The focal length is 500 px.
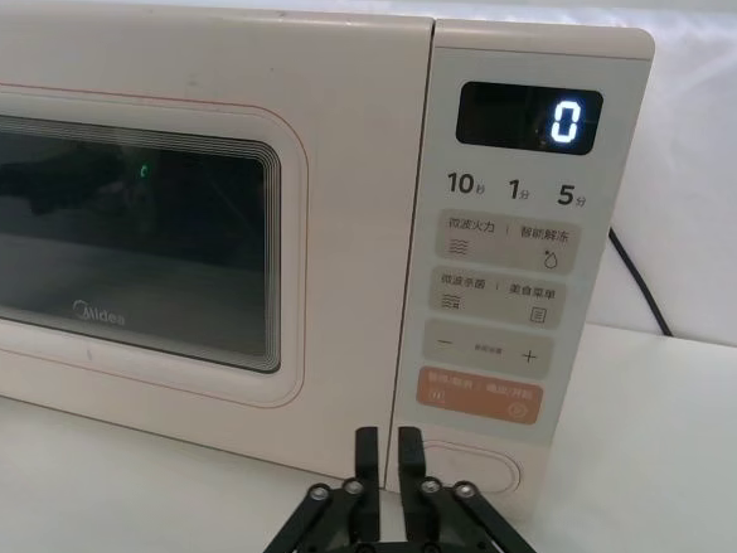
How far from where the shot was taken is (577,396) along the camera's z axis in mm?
403

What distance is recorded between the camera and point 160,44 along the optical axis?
0.699ft

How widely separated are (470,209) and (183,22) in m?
0.146

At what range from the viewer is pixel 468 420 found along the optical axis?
0.248 metres

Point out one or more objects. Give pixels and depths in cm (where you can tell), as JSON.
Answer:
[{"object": "button", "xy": [470, 471]}, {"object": "orange key", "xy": [480, 394], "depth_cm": 24.1}, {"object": "control panel", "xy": [515, 282], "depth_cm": 21.6}]

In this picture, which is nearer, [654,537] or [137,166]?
[137,166]

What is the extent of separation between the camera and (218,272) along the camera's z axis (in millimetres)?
256

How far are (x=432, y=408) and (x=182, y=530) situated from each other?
0.150 m

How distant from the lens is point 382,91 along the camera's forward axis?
0.200 m

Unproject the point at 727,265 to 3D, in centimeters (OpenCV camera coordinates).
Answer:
(33.8, -1.1, 46.7)

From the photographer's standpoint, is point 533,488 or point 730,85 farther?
point 730,85

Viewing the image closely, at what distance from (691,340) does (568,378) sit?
0.361 meters

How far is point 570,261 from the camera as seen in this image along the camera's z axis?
0.208 m

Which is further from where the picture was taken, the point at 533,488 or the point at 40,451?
the point at 40,451

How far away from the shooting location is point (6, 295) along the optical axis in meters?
0.298

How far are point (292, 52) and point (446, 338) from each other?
0.142 m

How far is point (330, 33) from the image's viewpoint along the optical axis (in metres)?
0.197

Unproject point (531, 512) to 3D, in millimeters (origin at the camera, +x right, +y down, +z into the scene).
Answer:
(86, 125, 263)
